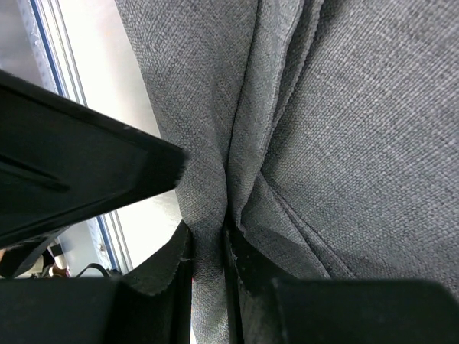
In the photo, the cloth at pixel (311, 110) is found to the right of the gripper.
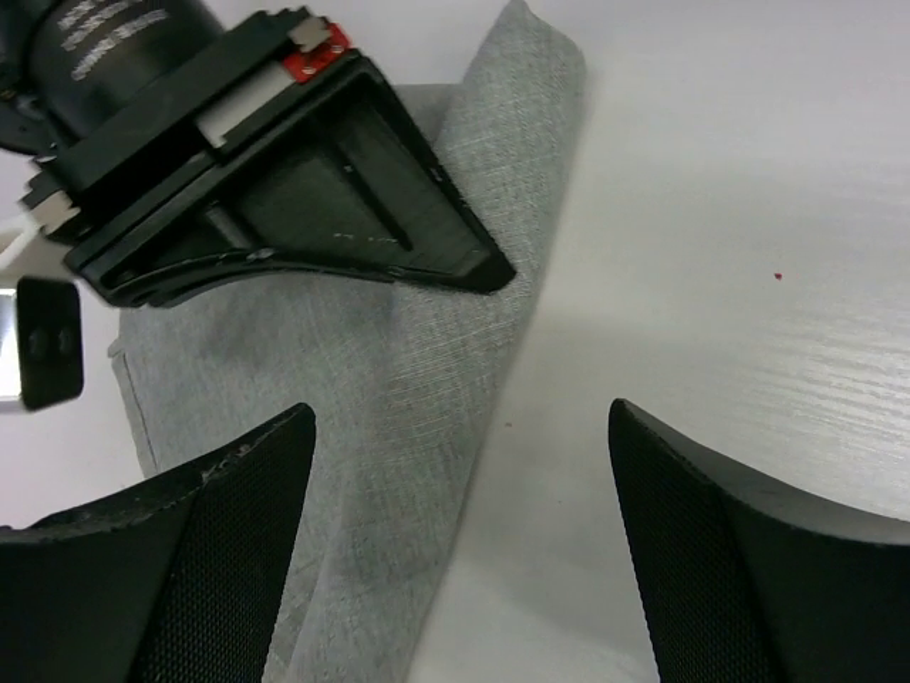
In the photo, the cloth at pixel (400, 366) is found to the left of the gripper.
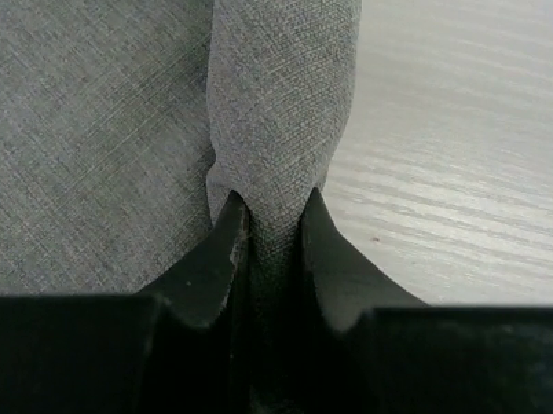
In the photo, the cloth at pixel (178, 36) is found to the left of the gripper.
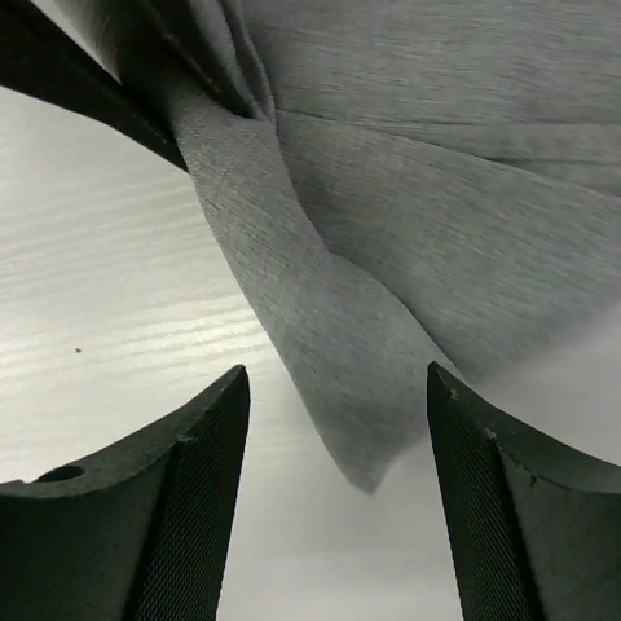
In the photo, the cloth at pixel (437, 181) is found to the right of the gripper.
